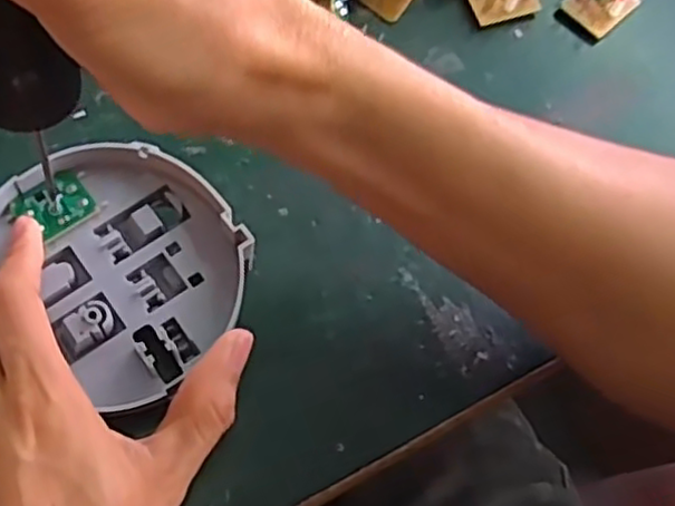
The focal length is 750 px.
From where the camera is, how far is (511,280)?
246 mm

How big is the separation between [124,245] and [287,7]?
0.431 feet

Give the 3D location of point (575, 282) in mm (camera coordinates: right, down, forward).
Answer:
(68, 10, 241)

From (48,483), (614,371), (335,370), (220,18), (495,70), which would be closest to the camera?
(220,18)

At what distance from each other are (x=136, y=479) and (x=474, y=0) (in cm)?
26.7

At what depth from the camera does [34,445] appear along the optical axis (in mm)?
218

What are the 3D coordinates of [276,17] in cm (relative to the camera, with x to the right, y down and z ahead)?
(-1.6, -5.6, 18.7)

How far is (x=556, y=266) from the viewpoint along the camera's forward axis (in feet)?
0.779

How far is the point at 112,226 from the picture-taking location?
28.9 cm

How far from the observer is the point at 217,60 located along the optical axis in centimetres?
17.8

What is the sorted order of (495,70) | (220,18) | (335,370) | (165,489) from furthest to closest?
(495,70)
(335,370)
(165,489)
(220,18)

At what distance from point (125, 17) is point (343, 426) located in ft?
0.590

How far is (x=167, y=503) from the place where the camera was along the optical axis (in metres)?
0.240

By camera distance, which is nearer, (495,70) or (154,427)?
(154,427)

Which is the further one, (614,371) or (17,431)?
(614,371)

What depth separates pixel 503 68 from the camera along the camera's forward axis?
1.221 feet

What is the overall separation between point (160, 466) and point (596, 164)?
0.160 metres

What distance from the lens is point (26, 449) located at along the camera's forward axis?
0.216 meters

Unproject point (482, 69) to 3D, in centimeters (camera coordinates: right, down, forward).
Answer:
(6.1, -8.1, 36.8)

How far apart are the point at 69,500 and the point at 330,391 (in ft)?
0.370

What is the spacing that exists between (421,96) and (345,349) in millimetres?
122

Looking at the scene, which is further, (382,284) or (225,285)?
(382,284)

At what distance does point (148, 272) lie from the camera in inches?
11.15
